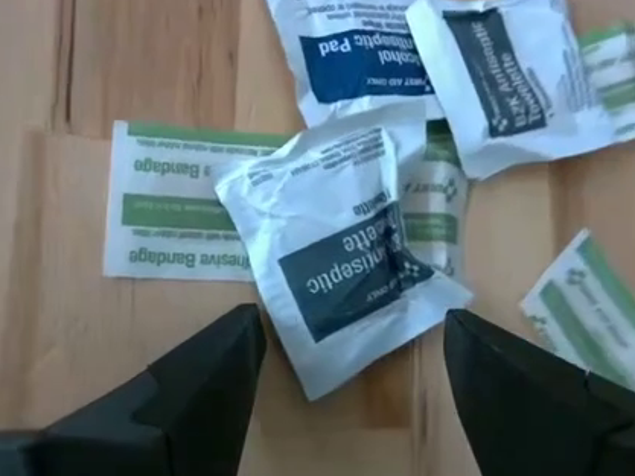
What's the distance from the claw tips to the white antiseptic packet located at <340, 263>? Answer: About 17 millimeters.
